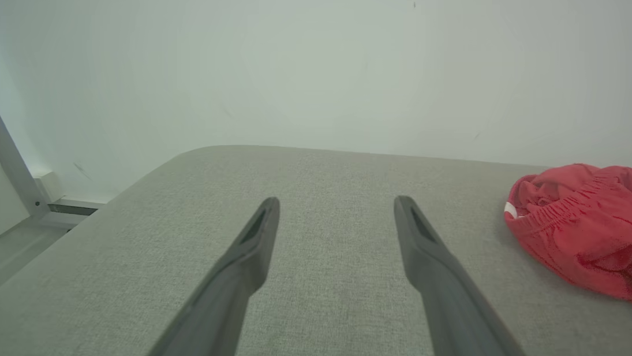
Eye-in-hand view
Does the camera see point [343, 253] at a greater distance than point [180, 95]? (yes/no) no
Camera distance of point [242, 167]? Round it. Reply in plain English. The distance from the camera to point [242, 167] is 43 cm.
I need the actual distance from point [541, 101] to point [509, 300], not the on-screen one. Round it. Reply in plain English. Measured point to point, point [541, 101] and point [509, 300] are 54 cm apart.
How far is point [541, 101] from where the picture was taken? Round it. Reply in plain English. From the lens, point [541, 101] is about 56 cm away.
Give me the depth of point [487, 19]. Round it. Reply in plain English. In camera coordinates, point [487, 19] has a depth of 52 cm.
